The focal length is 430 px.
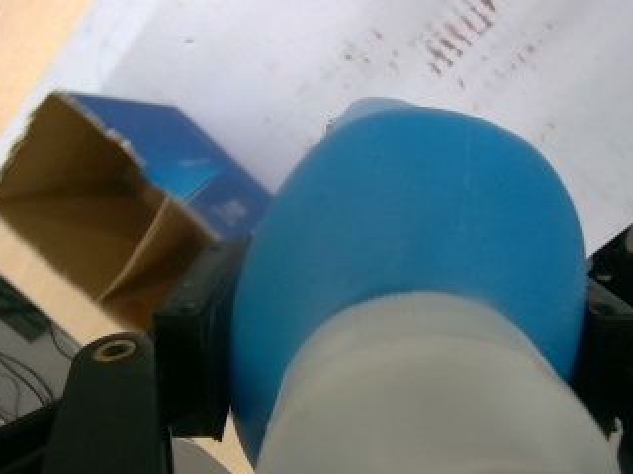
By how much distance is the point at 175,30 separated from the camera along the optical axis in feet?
1.33

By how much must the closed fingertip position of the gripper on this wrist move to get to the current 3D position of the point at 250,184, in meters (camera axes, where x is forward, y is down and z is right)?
(0.292, -0.057, -0.075)

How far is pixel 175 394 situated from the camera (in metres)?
0.08

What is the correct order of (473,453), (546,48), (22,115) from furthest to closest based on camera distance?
(22,115) → (546,48) → (473,453)

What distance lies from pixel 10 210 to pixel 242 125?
0.20m

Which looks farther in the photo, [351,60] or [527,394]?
[351,60]

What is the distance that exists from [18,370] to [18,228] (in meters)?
1.38

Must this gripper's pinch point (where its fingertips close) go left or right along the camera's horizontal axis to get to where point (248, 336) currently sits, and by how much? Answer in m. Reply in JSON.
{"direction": "left", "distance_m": 0.025}

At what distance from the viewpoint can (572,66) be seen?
0.36 metres

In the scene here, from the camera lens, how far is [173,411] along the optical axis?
79 mm

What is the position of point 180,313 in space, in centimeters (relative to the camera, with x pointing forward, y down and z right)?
(7.5, 1.3, -2.4)

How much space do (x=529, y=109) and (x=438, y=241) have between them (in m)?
0.37

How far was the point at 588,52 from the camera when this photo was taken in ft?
1.18

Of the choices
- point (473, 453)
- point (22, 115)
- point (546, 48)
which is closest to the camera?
point (473, 453)

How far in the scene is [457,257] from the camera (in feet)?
0.23

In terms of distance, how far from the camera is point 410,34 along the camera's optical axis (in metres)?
0.38

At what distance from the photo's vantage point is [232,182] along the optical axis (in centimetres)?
37.0

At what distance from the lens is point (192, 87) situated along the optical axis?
0.42m

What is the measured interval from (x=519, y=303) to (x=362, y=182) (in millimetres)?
33

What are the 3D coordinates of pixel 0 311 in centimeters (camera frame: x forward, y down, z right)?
(131.7, 22.5, -95.5)

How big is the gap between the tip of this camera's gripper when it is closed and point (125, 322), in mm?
242

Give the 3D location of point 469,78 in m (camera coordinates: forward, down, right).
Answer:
(0.378, -0.142, 0.137)

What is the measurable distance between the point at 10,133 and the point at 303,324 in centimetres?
51.8

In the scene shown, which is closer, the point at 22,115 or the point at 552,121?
the point at 552,121

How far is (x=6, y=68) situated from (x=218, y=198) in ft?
1.03

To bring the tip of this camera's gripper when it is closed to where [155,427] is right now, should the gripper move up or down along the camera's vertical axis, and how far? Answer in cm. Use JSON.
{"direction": "down", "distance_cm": 1.7}

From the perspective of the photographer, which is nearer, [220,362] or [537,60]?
[220,362]
